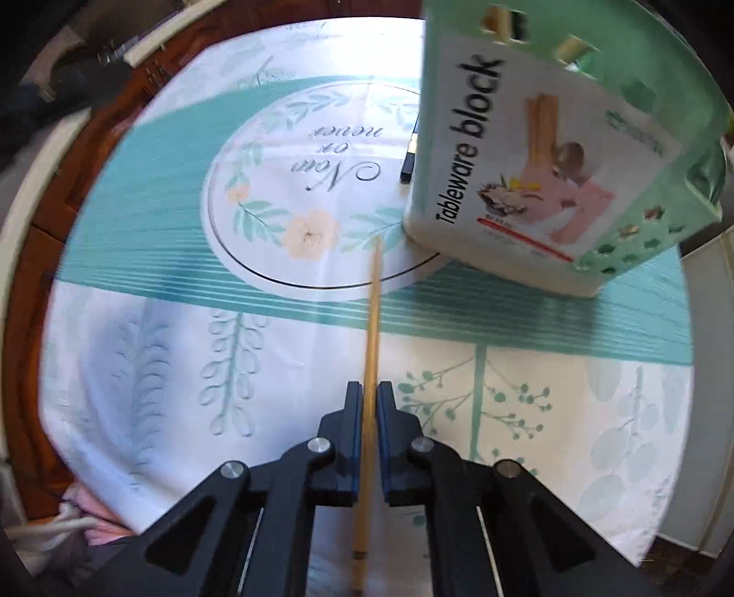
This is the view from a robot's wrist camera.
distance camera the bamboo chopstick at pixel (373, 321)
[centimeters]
13.6 cm
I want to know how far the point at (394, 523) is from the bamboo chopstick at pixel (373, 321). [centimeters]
10.3 cm
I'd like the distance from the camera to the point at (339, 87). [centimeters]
18.3 cm
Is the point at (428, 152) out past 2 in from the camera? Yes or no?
yes
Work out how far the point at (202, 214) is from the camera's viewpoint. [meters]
0.159 m
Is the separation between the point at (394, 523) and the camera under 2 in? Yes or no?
no
